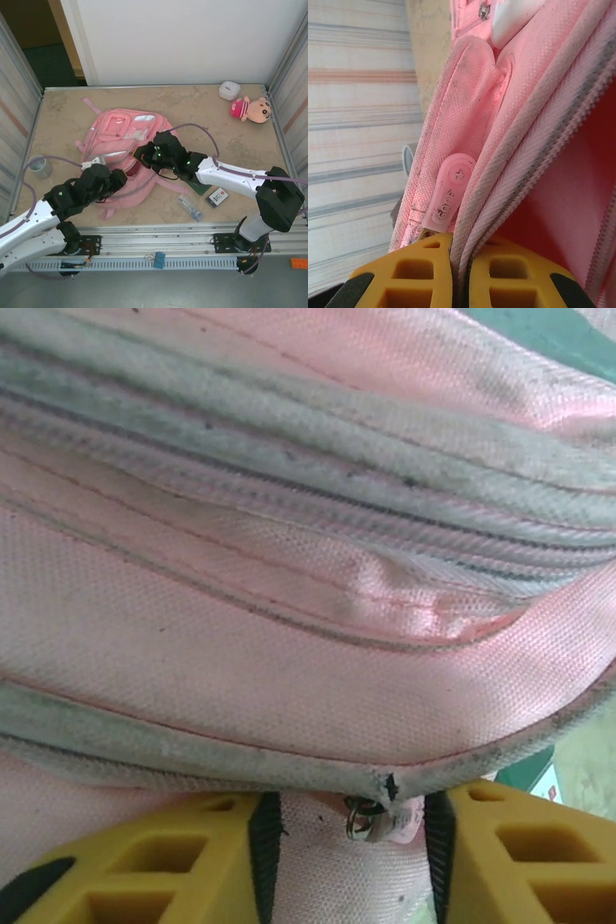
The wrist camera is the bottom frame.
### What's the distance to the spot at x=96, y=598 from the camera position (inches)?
2.6

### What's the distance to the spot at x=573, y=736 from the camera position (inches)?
18.3

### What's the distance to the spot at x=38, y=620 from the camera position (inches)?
2.6

